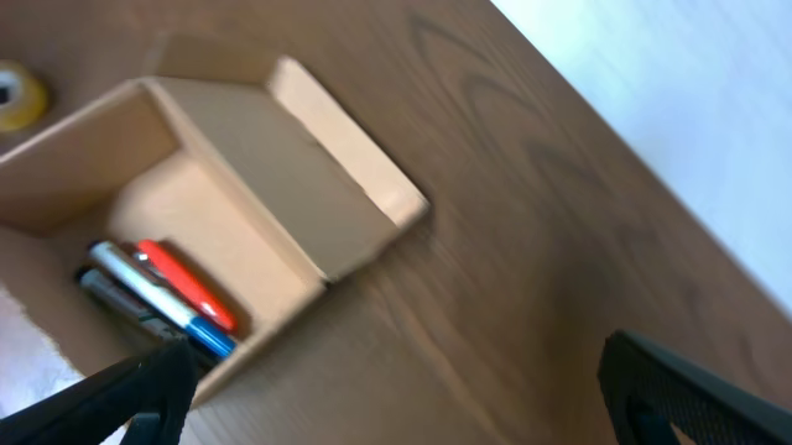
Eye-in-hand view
Operator: What left-right and up-down translation of the end effector aligns it with the yellow tape roll, leaving depth alone (mm)? No need to be exact.
Robot: 315 mm left / 30 mm up
Operator: In the direction the gripper is pointing, how far off is the yellow tape roll (mm)? No need to be exact.
Robot: about 277 mm
